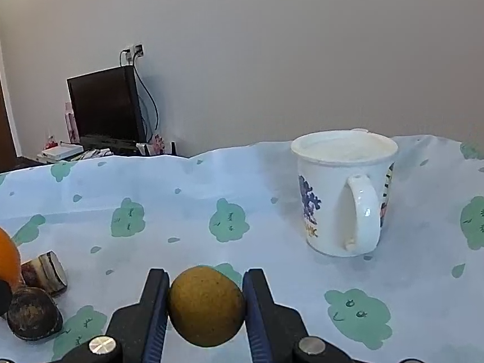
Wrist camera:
If this photo were flipped left to right, would the small yellow-brown fruit located at (206, 307) appear to the right or left of the white mug?
=> Right.
If this image loads line by line from the bottom up, which of the white mug or the small yellow-brown fruit located at (206, 307) appears on screen first?
=> The small yellow-brown fruit.
If this photo were mirrored horizontally, would the white mug appear to the left or right of the small yellow-brown fruit located at (206, 307)?
=> Left.
Suppose we store range-from-camera for the white mug and the small yellow-brown fruit located at (206, 307). Which gets the minimum of the two ranges, the white mug or the small yellow-brown fruit located at (206, 307)?
=> The small yellow-brown fruit.
Moving straight at a fixed speed, which of the white mug or the small yellow-brown fruit located at (206, 307) would take the camera more seconds to touch?
=> The white mug.
